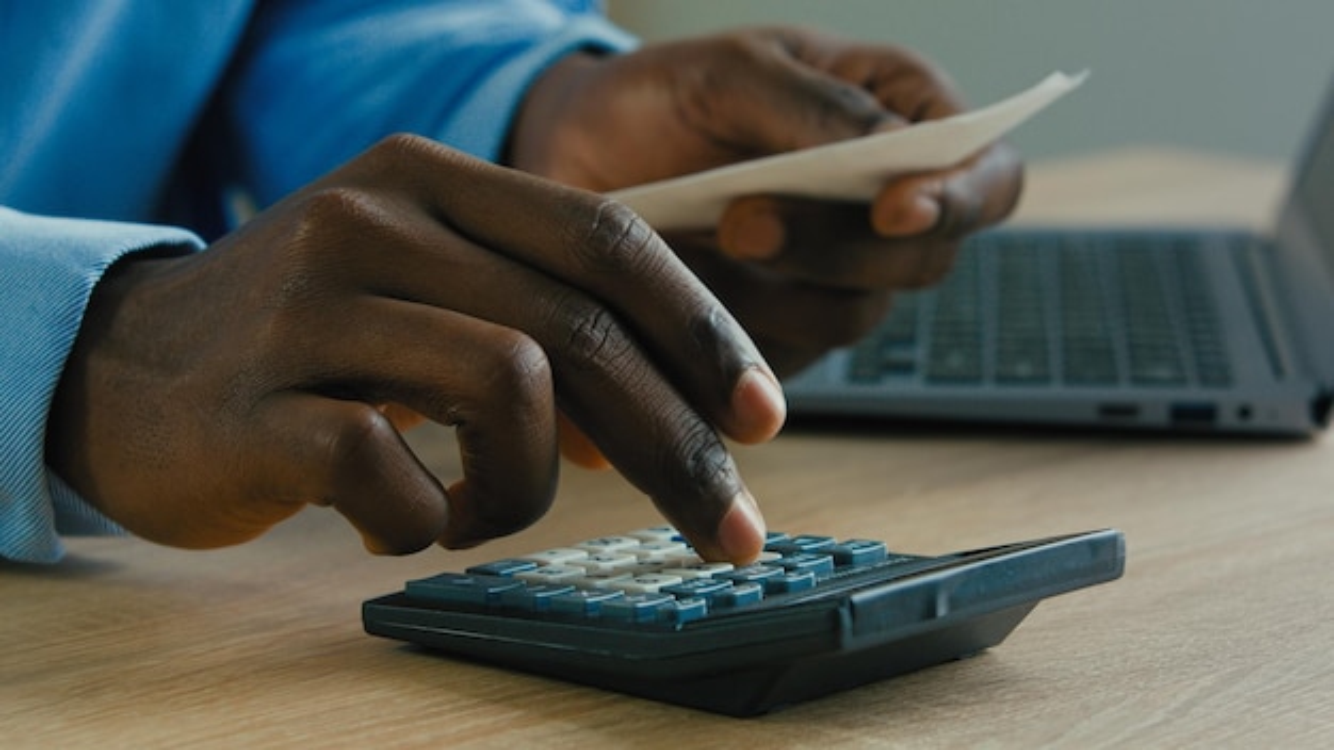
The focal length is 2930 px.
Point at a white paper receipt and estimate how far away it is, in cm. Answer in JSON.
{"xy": [840, 162], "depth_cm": 72.2}
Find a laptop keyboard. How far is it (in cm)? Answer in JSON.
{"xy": [1058, 318], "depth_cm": 89.4}
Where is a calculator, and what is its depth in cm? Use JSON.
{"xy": [740, 610], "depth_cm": 51.2}
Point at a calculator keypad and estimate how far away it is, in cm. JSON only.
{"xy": [648, 578], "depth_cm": 54.6}
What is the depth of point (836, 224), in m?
0.810
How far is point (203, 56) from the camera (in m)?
0.900
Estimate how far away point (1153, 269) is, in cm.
95.7
